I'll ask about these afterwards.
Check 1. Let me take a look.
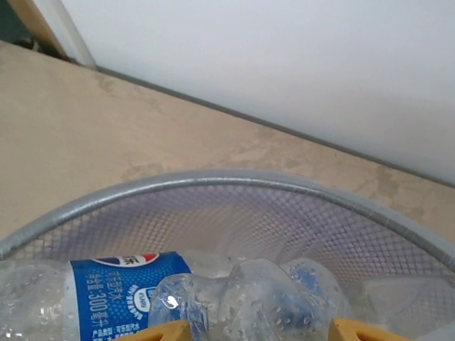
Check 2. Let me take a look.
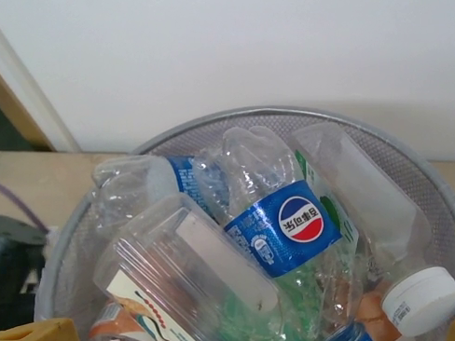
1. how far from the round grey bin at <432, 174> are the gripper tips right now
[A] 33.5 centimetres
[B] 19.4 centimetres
B
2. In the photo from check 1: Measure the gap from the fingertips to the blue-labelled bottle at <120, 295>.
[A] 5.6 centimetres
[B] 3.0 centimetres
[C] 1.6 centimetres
A
